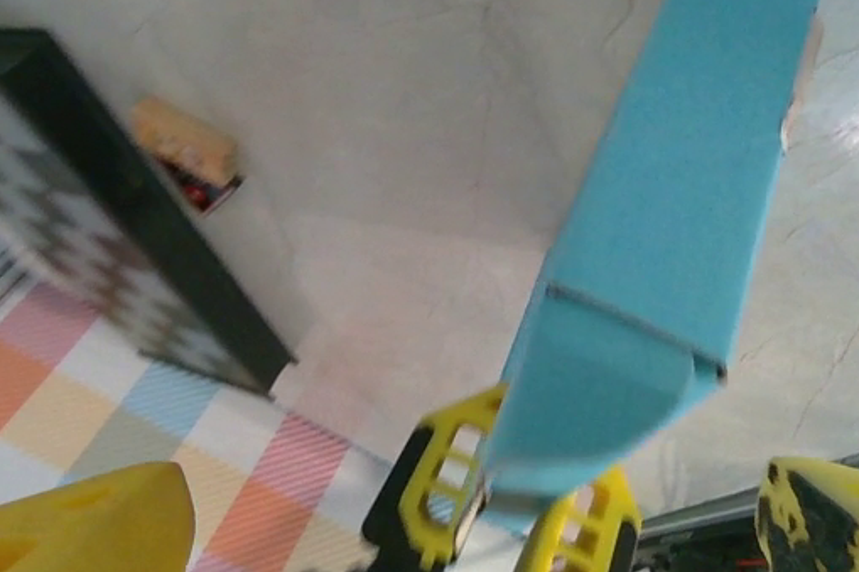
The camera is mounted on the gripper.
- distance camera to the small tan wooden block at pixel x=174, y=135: 14.8 inches.
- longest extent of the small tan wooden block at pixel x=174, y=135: 2.5 inches.
